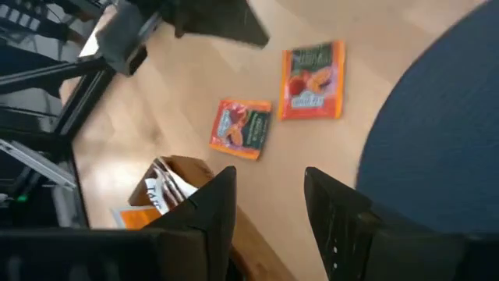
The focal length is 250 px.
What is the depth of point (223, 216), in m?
0.073
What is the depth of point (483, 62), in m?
0.181
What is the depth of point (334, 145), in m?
0.231
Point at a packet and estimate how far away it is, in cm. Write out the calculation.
Location: (310, 100)
Edge pixels: (309, 118), (313, 46)
Size in the image = √((313 − 309)² + (118 − 46)²) = 72 px
Real size ≈ 7.6 cm
Depth = focal length × real size / size in the image = 250 × 7.6 / 72 = 26.4 cm
